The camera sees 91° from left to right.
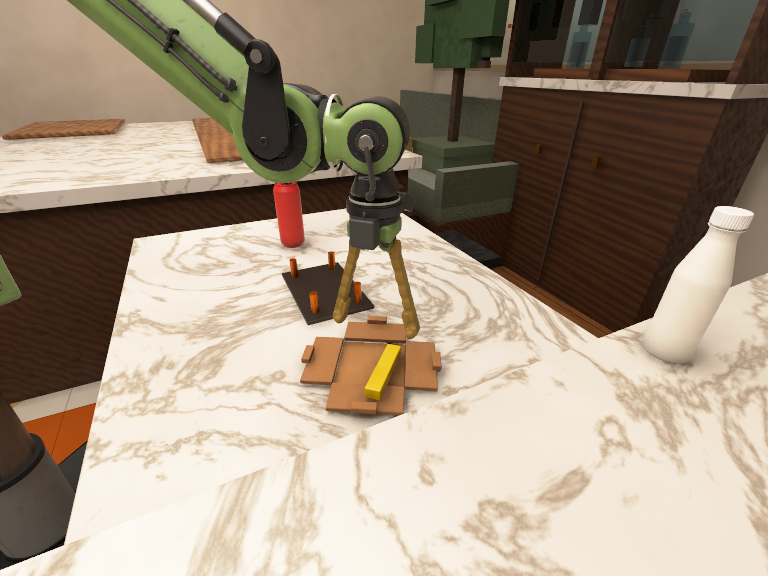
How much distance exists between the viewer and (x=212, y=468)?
0.458 metres

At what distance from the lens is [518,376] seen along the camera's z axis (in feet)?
1.548

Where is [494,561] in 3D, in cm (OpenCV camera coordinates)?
(8.6, 21.4, 29.4)

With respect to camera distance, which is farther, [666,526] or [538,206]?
[538,206]

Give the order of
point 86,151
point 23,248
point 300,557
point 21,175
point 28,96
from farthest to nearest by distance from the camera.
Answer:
point 28,96 > point 86,151 > point 21,175 > point 23,248 > point 300,557

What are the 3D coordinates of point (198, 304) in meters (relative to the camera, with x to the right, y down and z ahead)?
(-0.382, 0.034, 0.774)

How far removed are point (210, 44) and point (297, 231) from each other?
0.631m

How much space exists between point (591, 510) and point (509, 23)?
3856 millimetres

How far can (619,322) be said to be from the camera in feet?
6.904

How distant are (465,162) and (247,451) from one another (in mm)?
2636

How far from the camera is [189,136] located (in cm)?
239.2

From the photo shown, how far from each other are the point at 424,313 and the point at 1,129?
399.1 cm

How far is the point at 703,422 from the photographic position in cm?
41.2

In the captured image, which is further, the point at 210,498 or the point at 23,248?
the point at 23,248

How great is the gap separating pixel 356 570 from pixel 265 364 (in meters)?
0.385

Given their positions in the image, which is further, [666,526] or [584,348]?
[584,348]

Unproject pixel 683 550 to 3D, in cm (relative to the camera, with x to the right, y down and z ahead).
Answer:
(24.1, 21.1, 30.2)

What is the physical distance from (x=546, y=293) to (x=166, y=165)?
2.301 m

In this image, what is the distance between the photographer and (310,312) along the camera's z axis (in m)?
0.737

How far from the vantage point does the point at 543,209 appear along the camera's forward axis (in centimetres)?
241.2

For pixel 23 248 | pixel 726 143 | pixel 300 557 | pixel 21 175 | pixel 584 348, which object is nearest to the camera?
pixel 300 557

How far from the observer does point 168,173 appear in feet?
5.114

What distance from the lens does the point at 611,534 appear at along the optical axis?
31.2cm
